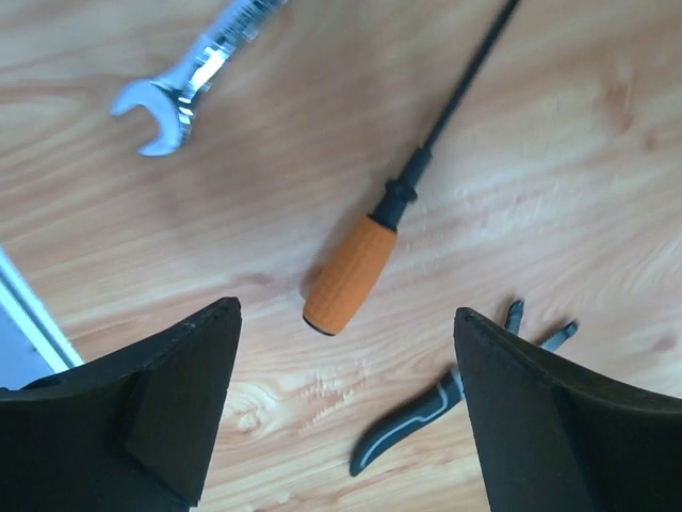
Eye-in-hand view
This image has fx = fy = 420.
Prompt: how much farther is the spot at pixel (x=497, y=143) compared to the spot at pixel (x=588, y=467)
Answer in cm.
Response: 15.1

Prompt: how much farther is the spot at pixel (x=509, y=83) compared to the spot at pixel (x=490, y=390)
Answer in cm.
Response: 9.5

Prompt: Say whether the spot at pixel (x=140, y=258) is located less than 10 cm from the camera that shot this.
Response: No

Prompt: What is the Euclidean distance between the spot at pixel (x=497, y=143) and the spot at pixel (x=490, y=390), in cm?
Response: 14.8

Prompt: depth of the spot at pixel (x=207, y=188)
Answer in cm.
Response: 20.7

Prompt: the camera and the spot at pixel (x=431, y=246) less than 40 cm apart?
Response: Yes

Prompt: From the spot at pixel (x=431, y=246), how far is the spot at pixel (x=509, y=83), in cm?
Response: 9.1

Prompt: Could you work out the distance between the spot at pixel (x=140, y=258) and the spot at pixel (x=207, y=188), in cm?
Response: 5.3

